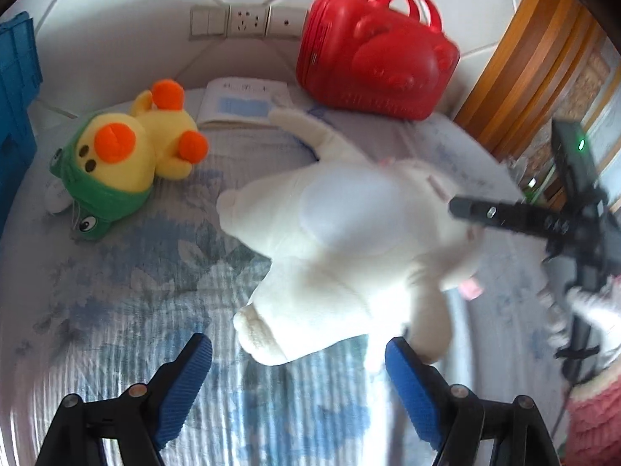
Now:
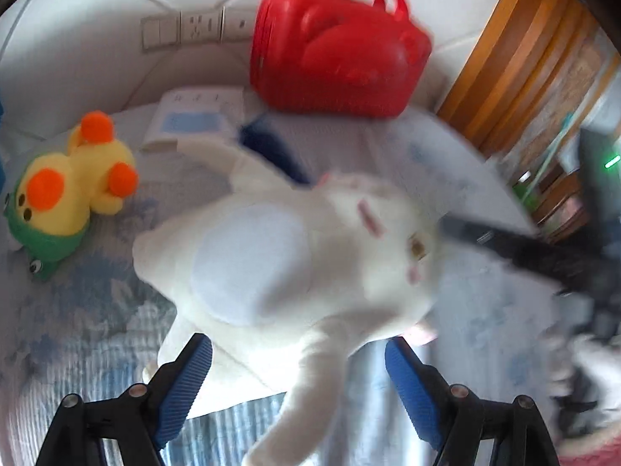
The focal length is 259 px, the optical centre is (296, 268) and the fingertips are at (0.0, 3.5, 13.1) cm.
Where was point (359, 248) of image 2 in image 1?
[435, 209]
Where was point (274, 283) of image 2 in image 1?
[382, 227]
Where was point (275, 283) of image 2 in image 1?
[383, 227]
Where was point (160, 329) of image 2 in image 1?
[235, 288]
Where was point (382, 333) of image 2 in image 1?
[451, 278]
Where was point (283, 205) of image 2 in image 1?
[377, 170]
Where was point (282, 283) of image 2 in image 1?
[388, 227]
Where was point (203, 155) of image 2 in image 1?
[291, 127]
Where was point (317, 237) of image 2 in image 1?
[406, 197]
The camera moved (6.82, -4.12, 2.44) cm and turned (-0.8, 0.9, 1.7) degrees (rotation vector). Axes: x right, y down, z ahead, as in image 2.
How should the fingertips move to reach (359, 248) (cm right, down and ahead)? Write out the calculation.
Same point in image 1: (435, 209)
Lens distortion: too large to triangulate
Depth by eye ≈ 16.1 cm
Right of the camera = (x - centre x) × depth / focal length = (359 - 296) × 16.1 / 259 = 3.9 cm
Down from the camera = (y - centre y) × depth / focal length = (248 - 268) × 16.1 / 259 = -1.2 cm
From the fingertips = (right, down, depth) - fingertips = (3.9, -1.2, 16.1) - (0.0, 3.5, 13.1) = (3.9, -4.7, 3.0) cm
Between the fingers? no
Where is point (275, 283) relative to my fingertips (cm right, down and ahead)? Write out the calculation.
Same point in image 1: (383, 227)
Lens distortion: small
Without the rotation = (383, 227) rotated by (0.8, -0.9, -1.7) degrees = (377, 221)
Shift in x = 377 - 275 = 102 px
Pixels from centre = 377 - 296 = 81 px
Depth = (focal length × move right - pixels from centre × move ahead) / shift = (259 × 6.82 - 81 × 2.44) / 102 = (1766.38 - 197.64) / 102 = 1568.74 / 102 = 15.4 cm
Right of the camera = (x - centre x) × depth / focal length = (275 - 296) × 15.4 / 259 = -1.2 cm
Down from the camera = (y - centre y) × depth / focal length = (283 - 268) × 15.4 / 259 = 0.9 cm
From the fingertips = (right, down, depth) - fingertips = (-1.2, 0.9, 15.4) - (0.0, 3.5, 13.1) = (-1.2, -2.6, 2.3) cm
Between the fingers? no
